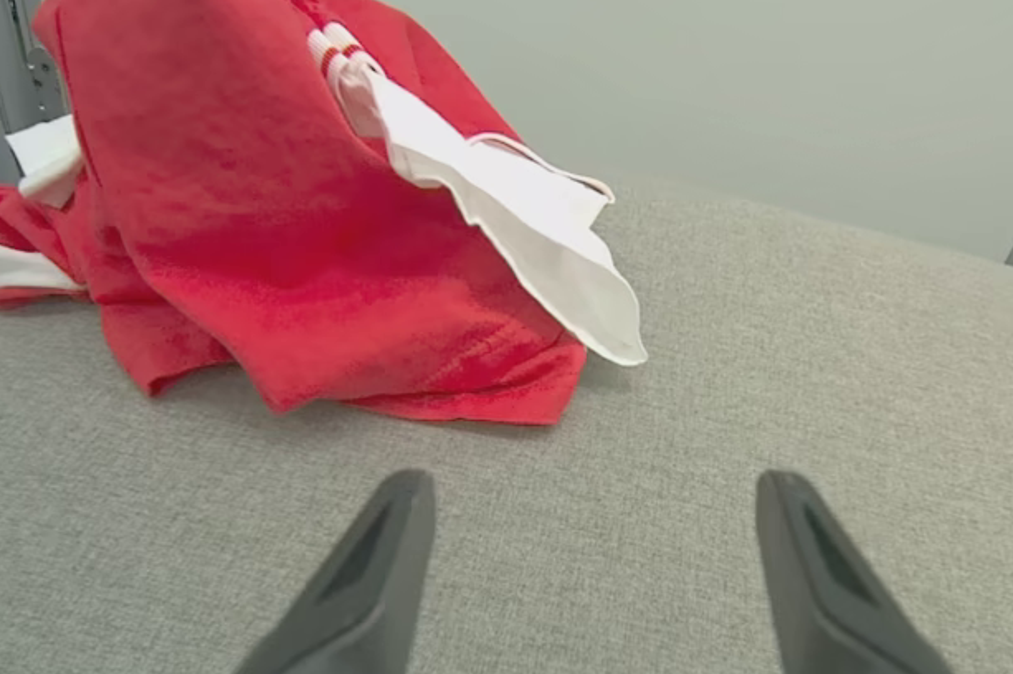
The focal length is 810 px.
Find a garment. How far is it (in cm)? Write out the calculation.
Position in the image: (258, 251)
Opposite edges: (69, 98), (584, 355)
Span in the image = √((584 − 69)² + (355 − 98)²) = 576 px
Actual span ≈ 16.7 cm
Distance from the camera = focal length × actual span ÷ span in the image = 810 × 16.7 ÷ 576 = 23.5 cm
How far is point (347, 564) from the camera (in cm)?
8.7
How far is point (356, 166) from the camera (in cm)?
23.1
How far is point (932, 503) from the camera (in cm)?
28.1
